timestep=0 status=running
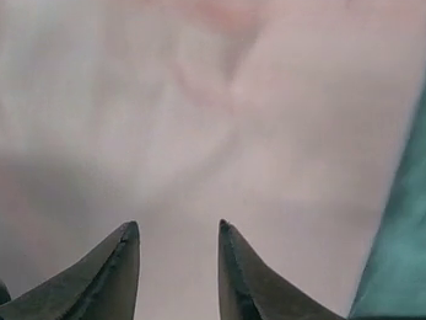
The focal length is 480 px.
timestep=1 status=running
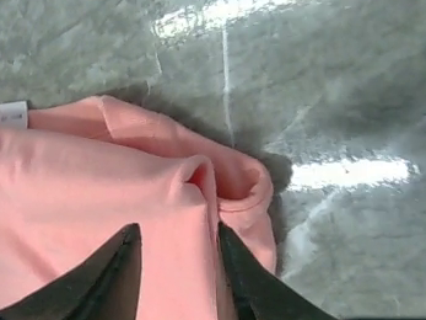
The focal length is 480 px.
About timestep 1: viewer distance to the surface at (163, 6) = 7.3 inches.
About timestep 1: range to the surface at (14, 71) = 9.7 inches.
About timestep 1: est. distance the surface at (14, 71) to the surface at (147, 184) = 4.5 inches.
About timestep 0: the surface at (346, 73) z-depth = 8.2 inches.
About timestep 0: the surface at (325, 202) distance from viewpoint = 8.8 inches.
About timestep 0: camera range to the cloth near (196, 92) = 9.1 inches.
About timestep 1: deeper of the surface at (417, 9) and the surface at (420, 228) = The surface at (420, 228).
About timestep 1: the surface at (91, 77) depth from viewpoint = 8.6 inches.
